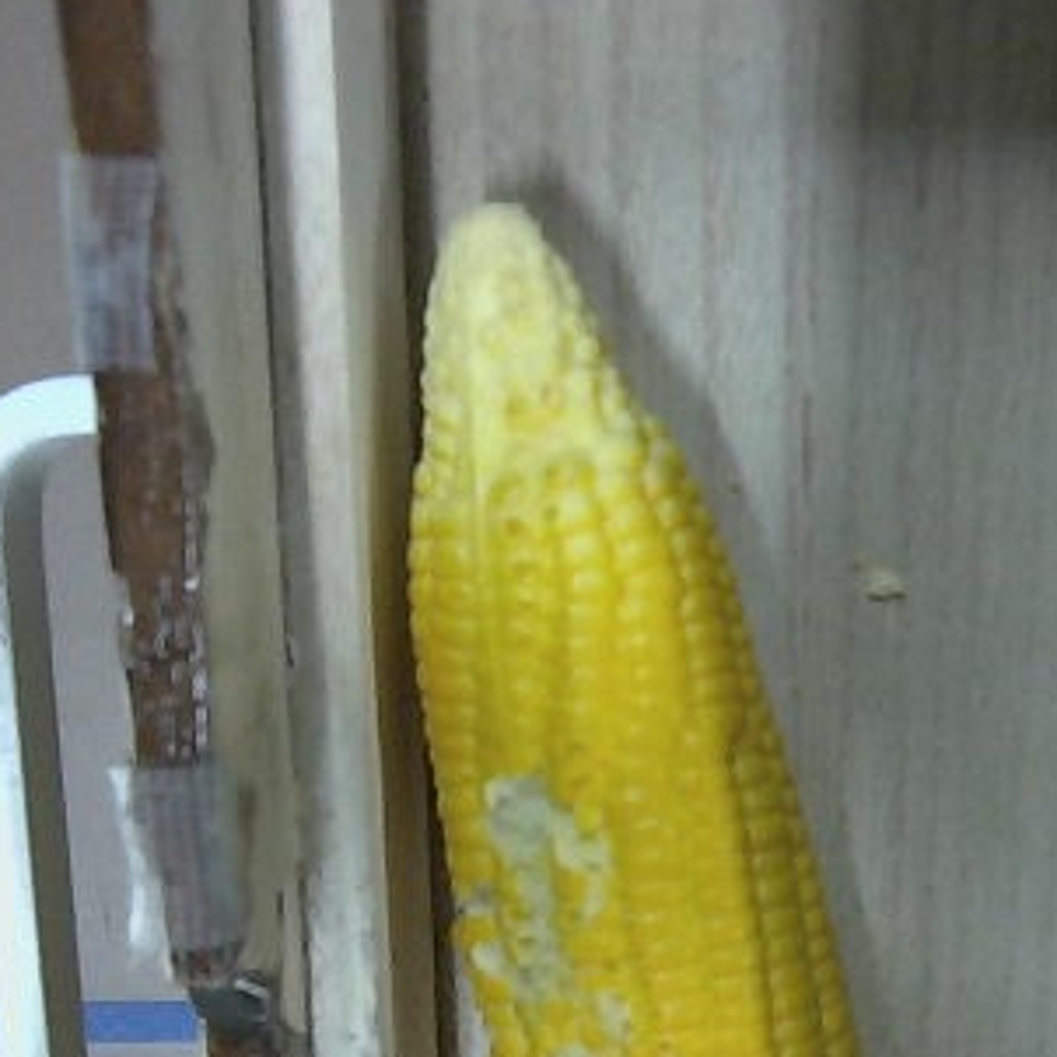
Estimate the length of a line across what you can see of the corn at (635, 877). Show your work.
True size ≈ 4.1 cm
Endpoints: (456, 921), (803, 836)
Size in the image = √((803 - 456)² + (921 - 836)²) = 357 px
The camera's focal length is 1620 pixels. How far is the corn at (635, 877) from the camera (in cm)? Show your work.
Depth = focal length × true size / size in the image = 1620 × 4.1 / 357 = 18.6 cm
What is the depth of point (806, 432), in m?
0.204
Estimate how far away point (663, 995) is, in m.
0.184
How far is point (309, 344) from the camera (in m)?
0.160
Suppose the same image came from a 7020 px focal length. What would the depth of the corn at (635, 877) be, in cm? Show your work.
Depth = focal length × true size / size in the image = 7020 × 4.1 / 357 = 80.6 cm
